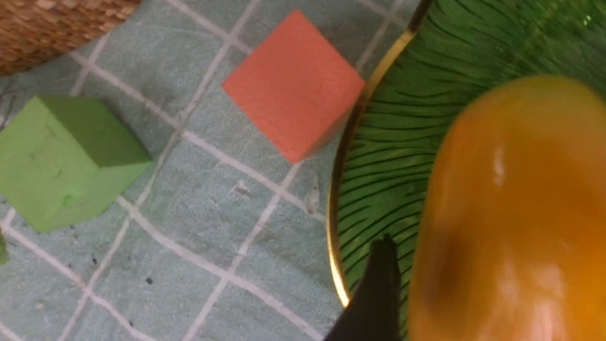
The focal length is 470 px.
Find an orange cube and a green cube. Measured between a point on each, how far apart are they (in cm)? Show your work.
Orange cube: at (293, 84), depth ≈ 15.6 cm
Green cube: at (63, 162), depth ≈ 16.5 cm
Difference across the image ≈ 8.5 cm
Depth difference = 16.5 - 15.6 = 0.9 cm
Distance = √(difference across the image² + depth difference²) = √(8.5² + 0.9²) = 8.5 cm
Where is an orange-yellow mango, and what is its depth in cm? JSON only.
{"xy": [529, 210], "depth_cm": 12.1}
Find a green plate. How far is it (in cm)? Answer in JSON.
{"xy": [472, 26], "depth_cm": 15.8}
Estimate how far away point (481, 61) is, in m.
0.17
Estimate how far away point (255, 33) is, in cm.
19.2
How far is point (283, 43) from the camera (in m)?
0.16
